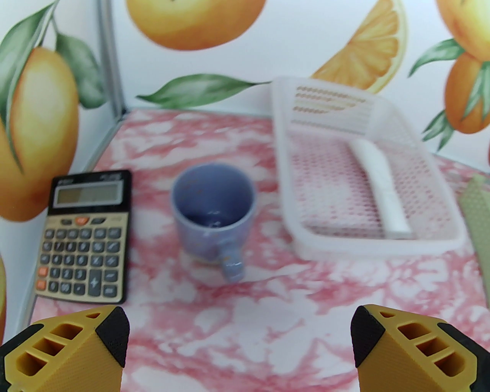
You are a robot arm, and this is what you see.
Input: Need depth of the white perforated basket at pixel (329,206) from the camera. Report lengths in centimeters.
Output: 37.4 cm.
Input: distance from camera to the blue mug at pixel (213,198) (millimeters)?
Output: About 321 mm.
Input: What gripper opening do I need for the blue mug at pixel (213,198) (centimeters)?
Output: About 7.7 cm, judging by the image.
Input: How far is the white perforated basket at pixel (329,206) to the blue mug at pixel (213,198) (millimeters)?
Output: Roughly 177 mm in a straight line.
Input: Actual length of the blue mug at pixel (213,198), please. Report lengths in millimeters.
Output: It's about 110 mm long.
